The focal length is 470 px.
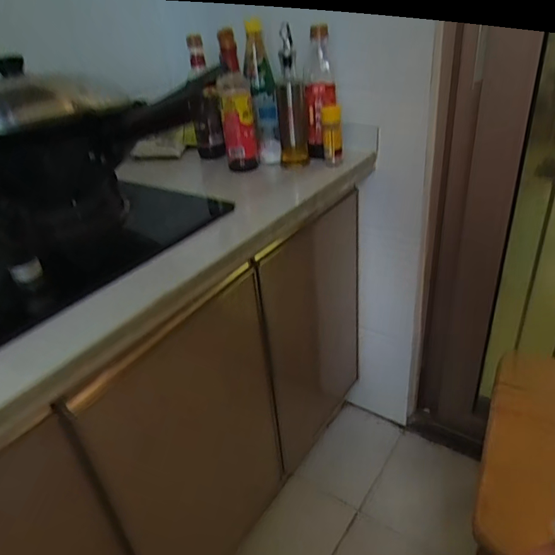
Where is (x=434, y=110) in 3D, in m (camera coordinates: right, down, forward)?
(0.244, -0.259, 0.727)

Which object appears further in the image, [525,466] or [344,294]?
[344,294]

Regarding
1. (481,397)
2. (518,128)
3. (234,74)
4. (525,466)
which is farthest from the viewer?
(481,397)

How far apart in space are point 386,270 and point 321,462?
20.11 inches

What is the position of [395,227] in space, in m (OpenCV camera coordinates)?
(0.267, -0.113, 1.058)

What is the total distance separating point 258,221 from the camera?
3.298 feet

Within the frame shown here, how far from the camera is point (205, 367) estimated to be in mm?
874

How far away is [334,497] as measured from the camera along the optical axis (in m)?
1.12

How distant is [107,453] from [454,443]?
0.85 meters

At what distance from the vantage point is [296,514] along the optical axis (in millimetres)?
1094

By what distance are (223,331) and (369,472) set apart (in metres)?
0.61

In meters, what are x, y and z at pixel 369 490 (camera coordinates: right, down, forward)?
(0.224, 0.515, 1.134)

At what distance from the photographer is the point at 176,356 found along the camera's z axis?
2.823 feet

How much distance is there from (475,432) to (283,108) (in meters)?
0.92

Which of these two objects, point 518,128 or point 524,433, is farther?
point 518,128

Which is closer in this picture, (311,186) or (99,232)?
(99,232)

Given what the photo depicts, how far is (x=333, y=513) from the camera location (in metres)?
1.10

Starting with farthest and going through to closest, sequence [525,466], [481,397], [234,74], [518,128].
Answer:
1. [481,397]
2. [518,128]
3. [234,74]
4. [525,466]

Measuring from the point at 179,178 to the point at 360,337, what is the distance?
640 millimetres

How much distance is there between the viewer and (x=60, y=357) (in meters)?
0.68

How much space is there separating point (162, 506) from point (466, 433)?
774 millimetres

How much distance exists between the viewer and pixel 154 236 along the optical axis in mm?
783

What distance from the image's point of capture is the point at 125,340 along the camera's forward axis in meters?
0.55
